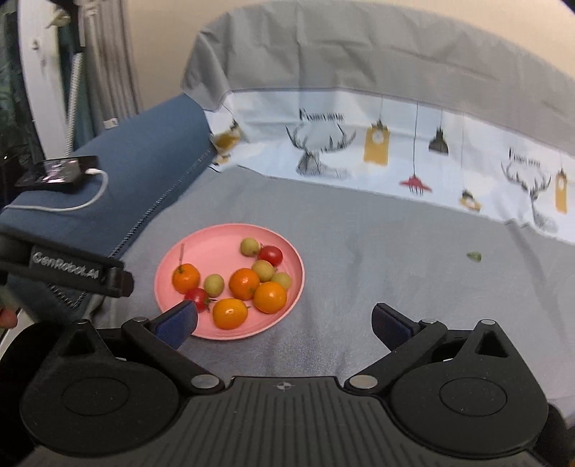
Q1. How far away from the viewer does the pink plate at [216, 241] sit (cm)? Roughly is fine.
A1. 41 centimeters

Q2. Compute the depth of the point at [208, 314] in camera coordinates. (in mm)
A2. 319 millimeters

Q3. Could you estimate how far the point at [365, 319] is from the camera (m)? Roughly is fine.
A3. 0.32 meters

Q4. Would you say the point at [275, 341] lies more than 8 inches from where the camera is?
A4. yes

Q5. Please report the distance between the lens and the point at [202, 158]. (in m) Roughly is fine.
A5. 0.60 meters

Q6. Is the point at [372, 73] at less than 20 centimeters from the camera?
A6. no

